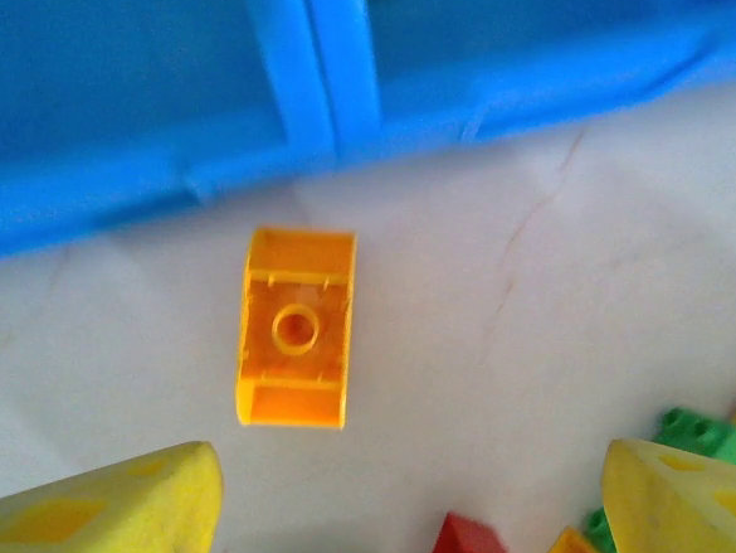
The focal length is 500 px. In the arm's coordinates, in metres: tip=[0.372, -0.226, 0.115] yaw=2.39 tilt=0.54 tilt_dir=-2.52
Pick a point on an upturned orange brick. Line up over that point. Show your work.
Upturned orange brick: pixel (298, 347)
Going straight down, the gripper lands at: (381, 397)
Error right in the image ≈ -0.026 m
Error up in the image ≈ 0.021 m
Image right, in the arm's axes = (cos(yaw), sin(yaw)) = (cos(2.39), sin(2.39)) = (-0.731, 0.683)
Image up, in the arm's axes = (-sin(yaw), cos(yaw)) = (-0.683, -0.731)
Move = error right · image right + error up · image up = -0.026 · (-0.731, 0.683) + 0.021 · (-0.683, -0.731) = (0.005, -0.033) m
Goal = tip + move = (0.372, -0.226) + (0.005, -0.033) = (0.377, -0.259) m
Length of the move = √(0.005² + (-0.033)²) = 0.033 m
Lined up before moving (within 0.02 m)? 0.033 ≥ 0.02, so no
